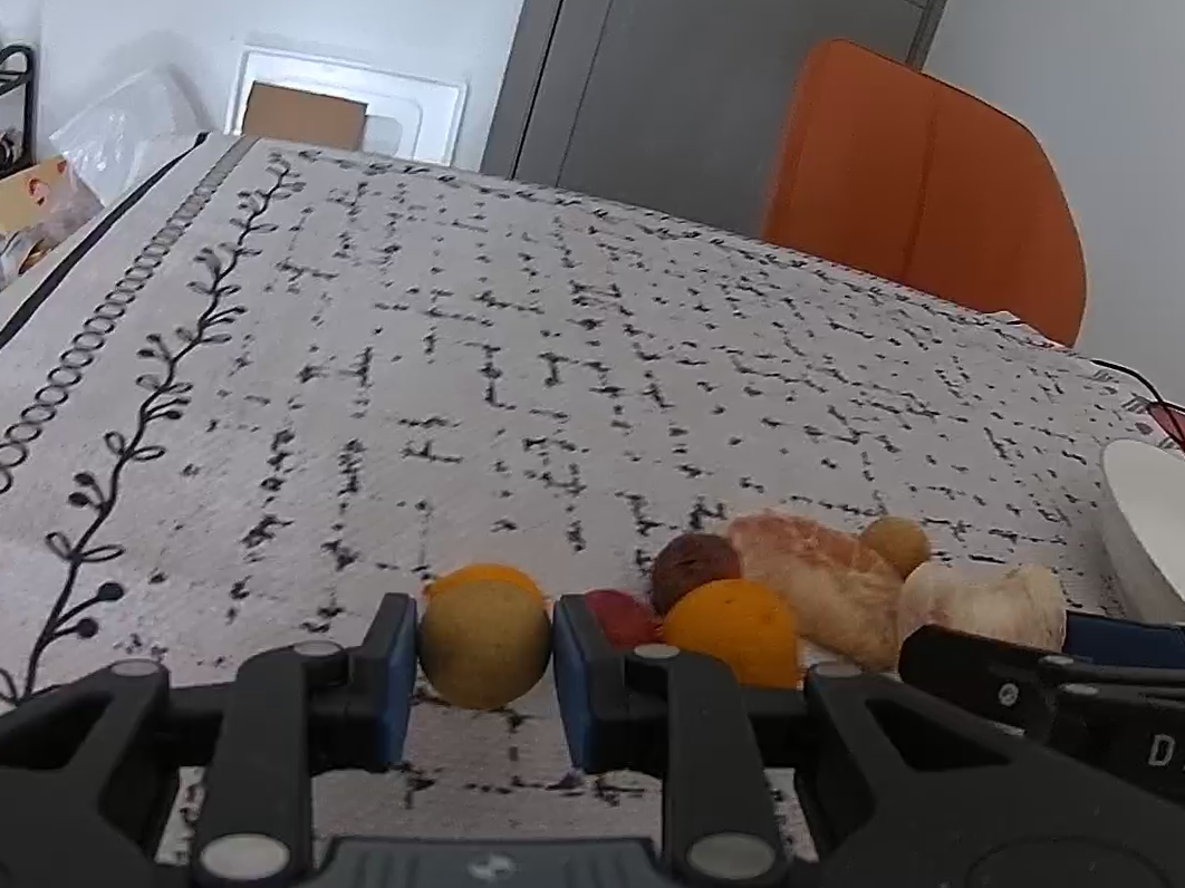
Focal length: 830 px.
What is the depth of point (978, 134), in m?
0.784
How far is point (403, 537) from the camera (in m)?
0.220
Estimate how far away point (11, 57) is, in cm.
142.4
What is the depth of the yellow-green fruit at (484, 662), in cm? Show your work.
Real size ≈ 2.4 cm
Edges: (484, 580), (484, 710)
Size in pixels = 710 - 580 = 130 px
Distance from the camera = focal length · real size / size in pixels = 830 · 2.4 / 130 = 15.3 cm
